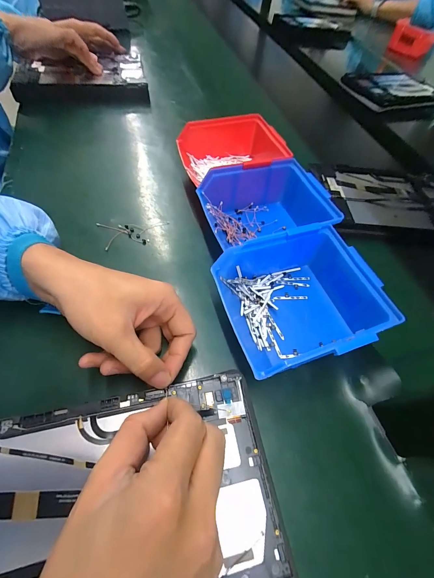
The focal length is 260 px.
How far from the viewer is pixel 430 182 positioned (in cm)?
43.2

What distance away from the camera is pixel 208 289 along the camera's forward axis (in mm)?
297

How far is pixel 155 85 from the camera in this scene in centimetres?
59.7

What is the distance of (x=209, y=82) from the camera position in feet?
2.13

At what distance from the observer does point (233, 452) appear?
0.632 ft

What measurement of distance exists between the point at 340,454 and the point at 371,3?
1488mm

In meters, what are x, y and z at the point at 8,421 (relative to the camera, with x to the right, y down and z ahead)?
(-0.153, 0.097, 0.188)

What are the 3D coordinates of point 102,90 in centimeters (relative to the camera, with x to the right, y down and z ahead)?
(-22.7, -39.5, 50.9)

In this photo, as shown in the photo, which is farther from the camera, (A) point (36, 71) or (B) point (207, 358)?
(A) point (36, 71)

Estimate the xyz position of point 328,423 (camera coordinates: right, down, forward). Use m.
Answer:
(0.101, 0.122, 0.232)

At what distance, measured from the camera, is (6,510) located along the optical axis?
16.5 centimetres

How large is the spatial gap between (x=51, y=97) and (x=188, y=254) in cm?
46.5

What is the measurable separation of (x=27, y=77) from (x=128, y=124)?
0.22 metres

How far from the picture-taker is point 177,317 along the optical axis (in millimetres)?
220

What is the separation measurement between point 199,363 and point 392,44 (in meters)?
1.17

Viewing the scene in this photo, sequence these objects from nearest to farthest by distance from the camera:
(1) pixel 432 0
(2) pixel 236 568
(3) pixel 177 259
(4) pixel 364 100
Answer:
1. (2) pixel 236 568
2. (3) pixel 177 259
3. (4) pixel 364 100
4. (1) pixel 432 0

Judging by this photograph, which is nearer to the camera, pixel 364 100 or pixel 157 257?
pixel 157 257

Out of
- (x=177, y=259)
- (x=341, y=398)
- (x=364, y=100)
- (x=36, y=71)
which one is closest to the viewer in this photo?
(x=341, y=398)

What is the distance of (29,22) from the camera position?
424 millimetres

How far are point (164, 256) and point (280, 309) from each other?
156mm

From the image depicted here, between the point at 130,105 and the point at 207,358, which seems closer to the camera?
the point at 207,358

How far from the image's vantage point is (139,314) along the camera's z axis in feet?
0.67

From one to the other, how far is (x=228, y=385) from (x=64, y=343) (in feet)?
0.55
